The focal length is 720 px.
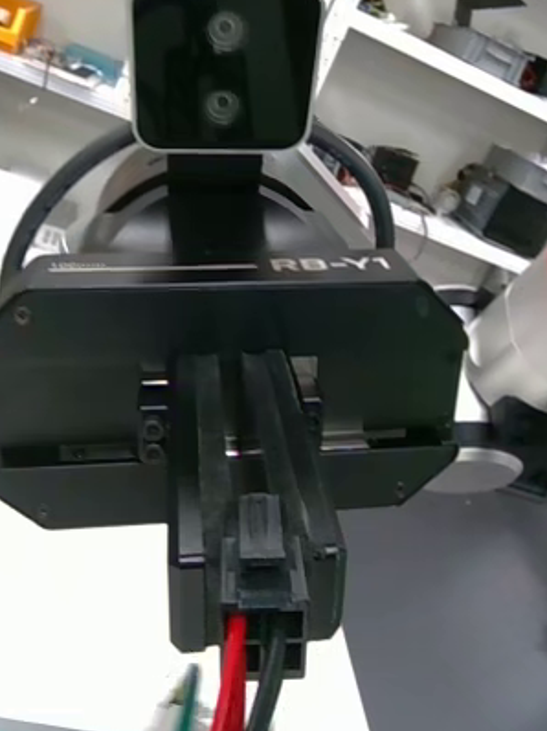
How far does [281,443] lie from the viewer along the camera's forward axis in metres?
0.14

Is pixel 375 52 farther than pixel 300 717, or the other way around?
pixel 375 52

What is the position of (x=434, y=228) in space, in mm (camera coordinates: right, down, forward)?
(630, -541, 2786)

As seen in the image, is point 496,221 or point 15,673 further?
point 496,221

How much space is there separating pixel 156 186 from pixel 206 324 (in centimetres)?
6.9

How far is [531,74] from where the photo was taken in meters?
2.65

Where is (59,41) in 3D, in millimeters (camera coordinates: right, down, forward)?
(-803, -1218, 2594)

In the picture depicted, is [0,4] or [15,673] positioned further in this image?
[0,4]

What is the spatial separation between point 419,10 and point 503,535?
79.19 inches

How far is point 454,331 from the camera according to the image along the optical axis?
6.70 inches

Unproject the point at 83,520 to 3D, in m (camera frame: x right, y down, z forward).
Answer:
(-0.047, 0.038, 0.182)

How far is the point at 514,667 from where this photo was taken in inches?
78.50

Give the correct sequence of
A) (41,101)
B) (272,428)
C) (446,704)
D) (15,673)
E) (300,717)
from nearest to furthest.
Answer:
(272,428), (15,673), (300,717), (446,704), (41,101)

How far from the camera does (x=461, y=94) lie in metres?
2.95

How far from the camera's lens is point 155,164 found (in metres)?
0.22

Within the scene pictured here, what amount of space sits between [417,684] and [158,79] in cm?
186.4

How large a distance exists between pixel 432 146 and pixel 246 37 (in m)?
3.11

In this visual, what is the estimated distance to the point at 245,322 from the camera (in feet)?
0.53

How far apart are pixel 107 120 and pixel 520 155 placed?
5.290 feet

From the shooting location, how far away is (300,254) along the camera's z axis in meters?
0.18

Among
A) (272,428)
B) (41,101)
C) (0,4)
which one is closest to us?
(272,428)

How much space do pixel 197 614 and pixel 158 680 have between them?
0.58m

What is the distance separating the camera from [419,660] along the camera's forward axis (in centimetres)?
186.0
